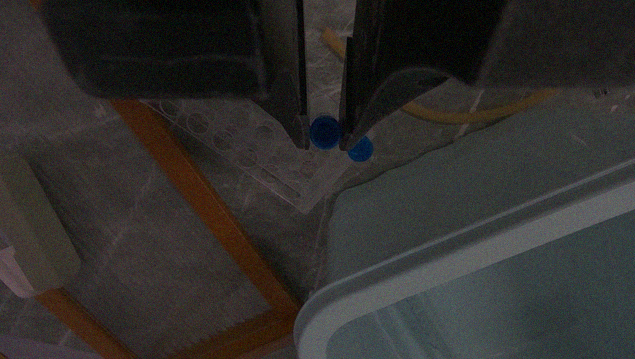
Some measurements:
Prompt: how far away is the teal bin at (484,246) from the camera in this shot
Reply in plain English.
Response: The camera is 4.4 inches from the teal bin at (484,246).

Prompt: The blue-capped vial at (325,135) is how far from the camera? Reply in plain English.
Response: I'd estimate 5.4 inches.

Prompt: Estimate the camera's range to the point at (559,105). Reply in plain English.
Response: 9.4 inches.

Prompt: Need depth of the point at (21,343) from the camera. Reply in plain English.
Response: Around 12.6 inches.

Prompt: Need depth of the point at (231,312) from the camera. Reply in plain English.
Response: Close to 12.0 inches.

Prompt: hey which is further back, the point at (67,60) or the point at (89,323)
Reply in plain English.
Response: The point at (89,323) is the more distant one.

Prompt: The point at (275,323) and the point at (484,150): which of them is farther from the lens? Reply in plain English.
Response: The point at (275,323) lies farther out.

